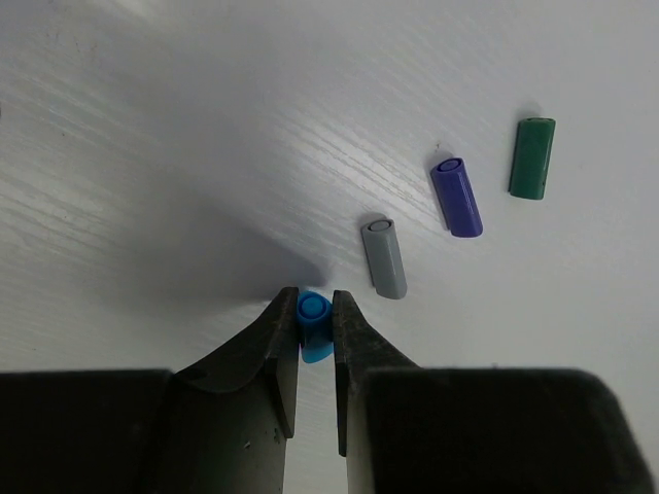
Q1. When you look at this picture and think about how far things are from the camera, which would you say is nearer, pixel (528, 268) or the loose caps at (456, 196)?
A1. the loose caps at (456, 196)

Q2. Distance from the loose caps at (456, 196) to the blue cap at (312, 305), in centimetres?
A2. 6.6 centimetres

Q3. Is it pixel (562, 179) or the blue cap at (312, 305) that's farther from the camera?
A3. pixel (562, 179)

